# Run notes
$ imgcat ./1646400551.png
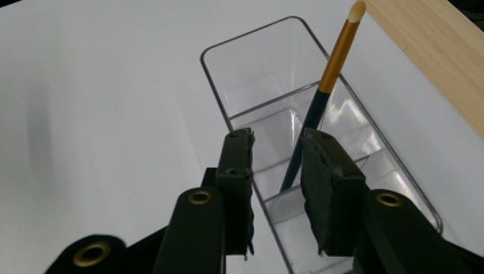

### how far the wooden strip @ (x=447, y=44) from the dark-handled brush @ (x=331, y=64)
238 millimetres

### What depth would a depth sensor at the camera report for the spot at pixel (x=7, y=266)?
229 millimetres

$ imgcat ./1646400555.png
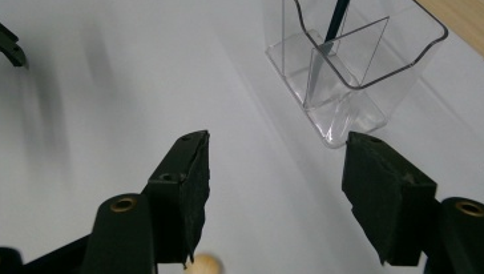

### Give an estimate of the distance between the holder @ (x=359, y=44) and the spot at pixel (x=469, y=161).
130 millimetres

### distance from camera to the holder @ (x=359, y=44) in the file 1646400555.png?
204 millimetres

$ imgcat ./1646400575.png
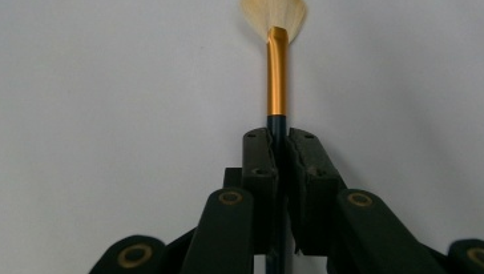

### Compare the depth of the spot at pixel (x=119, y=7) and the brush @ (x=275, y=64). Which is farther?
the spot at pixel (x=119, y=7)

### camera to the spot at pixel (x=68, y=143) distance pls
124 millimetres

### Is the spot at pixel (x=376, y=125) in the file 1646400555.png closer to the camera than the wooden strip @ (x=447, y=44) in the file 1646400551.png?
yep

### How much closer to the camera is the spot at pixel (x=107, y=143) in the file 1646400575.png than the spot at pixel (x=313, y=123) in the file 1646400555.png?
129 millimetres

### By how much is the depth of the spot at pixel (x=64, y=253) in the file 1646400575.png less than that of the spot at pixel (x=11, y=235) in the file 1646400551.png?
122 millimetres

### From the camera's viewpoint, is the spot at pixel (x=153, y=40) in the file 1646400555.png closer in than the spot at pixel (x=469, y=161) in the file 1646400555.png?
nope

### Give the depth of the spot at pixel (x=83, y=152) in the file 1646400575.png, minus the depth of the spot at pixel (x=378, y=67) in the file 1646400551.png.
-141 millimetres

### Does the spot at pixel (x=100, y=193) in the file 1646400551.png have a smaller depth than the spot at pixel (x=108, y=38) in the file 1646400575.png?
nope

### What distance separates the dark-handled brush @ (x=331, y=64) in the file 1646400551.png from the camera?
137 millimetres

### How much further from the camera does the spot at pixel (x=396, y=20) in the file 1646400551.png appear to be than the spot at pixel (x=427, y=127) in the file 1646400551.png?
77 millimetres

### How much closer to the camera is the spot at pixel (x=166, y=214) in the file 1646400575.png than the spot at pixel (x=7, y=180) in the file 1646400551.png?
148 millimetres

